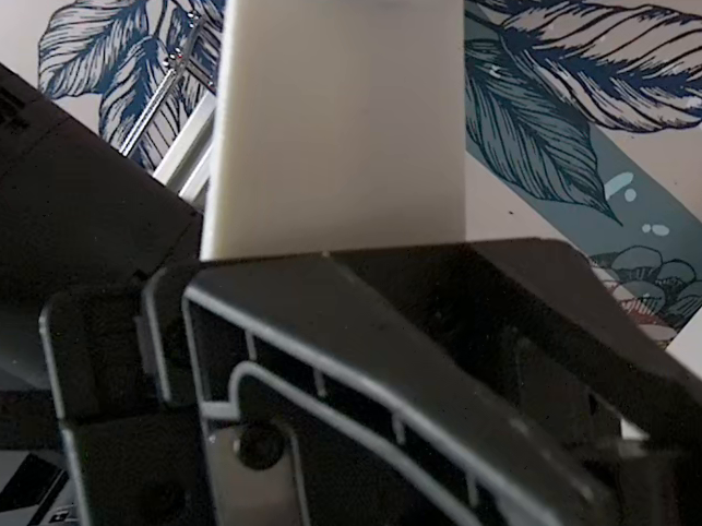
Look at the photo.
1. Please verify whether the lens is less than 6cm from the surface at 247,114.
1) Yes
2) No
2)
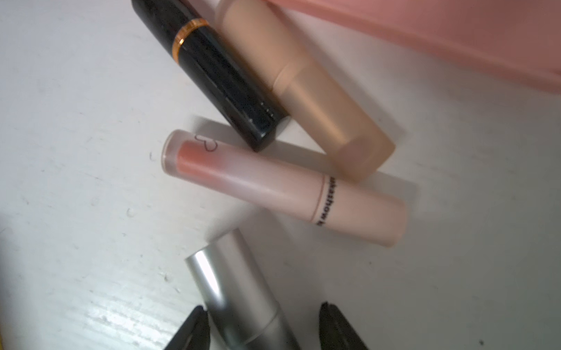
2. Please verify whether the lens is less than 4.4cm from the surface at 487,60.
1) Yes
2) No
2)
